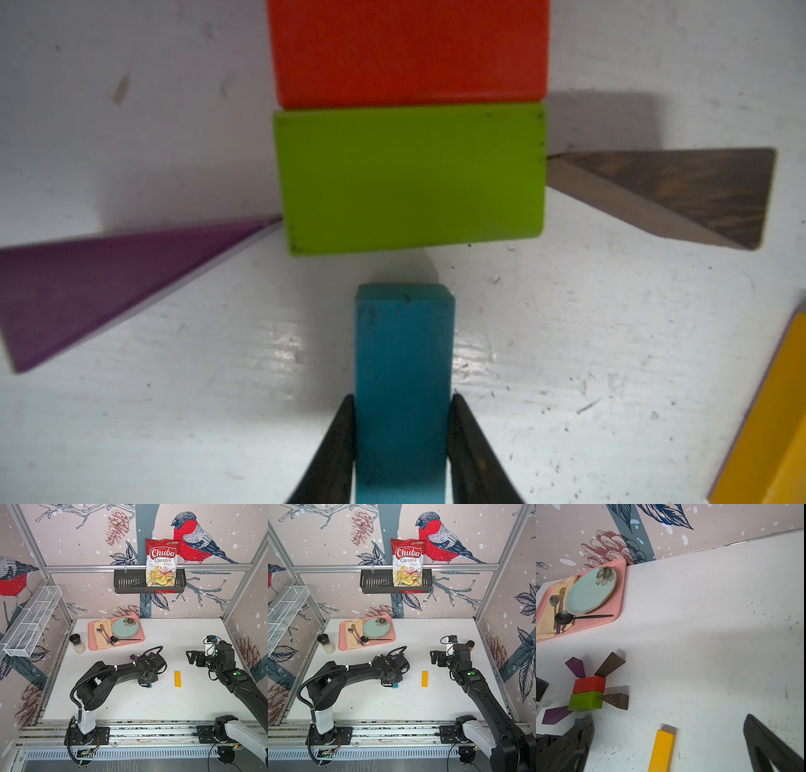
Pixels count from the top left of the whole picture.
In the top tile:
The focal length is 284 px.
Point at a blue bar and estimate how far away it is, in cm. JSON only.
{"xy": [403, 345], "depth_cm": 8.4}
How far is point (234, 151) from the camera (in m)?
0.085
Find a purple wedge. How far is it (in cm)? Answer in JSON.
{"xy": [108, 284], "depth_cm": 6.0}
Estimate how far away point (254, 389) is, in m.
0.099
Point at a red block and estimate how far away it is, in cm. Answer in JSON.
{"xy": [410, 52], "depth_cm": 5.9}
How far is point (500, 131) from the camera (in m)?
0.064
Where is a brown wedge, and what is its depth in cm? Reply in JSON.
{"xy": [680, 195], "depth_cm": 7.2}
